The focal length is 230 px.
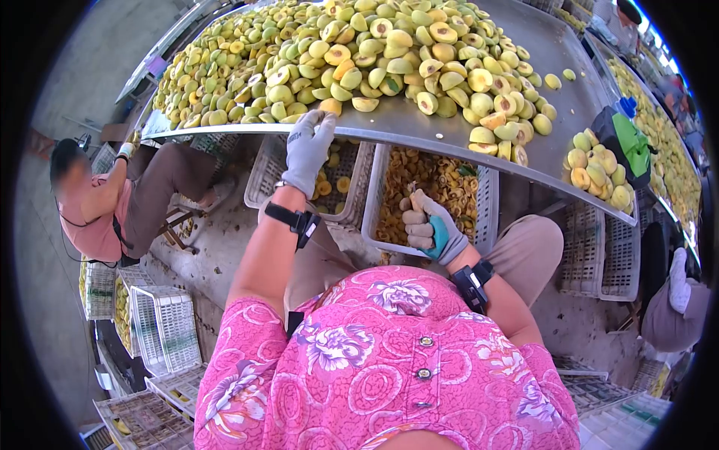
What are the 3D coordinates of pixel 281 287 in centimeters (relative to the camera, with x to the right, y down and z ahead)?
(-13.7, 9.5, 35.0)

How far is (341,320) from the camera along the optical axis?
238 mm

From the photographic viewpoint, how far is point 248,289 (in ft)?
1.008

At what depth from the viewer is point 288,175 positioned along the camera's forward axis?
1.165ft

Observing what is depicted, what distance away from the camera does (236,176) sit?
1.063 metres

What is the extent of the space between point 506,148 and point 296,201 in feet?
1.388

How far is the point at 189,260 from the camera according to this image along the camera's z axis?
100.7 cm

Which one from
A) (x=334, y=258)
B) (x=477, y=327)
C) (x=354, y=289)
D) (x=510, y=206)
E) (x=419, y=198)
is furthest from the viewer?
(x=510, y=206)

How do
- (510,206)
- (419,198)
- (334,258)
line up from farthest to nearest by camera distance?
(510,206)
(334,258)
(419,198)

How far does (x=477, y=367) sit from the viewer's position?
181 millimetres

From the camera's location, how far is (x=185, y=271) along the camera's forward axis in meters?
1.010

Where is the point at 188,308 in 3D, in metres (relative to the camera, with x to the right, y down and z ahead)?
(-0.999, 0.441, 0.952)

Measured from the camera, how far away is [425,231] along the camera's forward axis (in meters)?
0.394

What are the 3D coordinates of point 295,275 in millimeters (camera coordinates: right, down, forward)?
(-148, 98, 467)

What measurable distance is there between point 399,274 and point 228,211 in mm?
1032

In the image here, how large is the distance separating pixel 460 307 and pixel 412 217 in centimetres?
17.9

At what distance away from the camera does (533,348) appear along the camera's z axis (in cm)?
22.9

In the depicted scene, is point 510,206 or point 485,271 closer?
point 485,271

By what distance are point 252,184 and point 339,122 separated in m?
0.373

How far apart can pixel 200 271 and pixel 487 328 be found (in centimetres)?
130.4

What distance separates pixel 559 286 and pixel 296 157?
3.738 ft

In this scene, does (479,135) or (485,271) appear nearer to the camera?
(485,271)

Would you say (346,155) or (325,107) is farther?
(346,155)
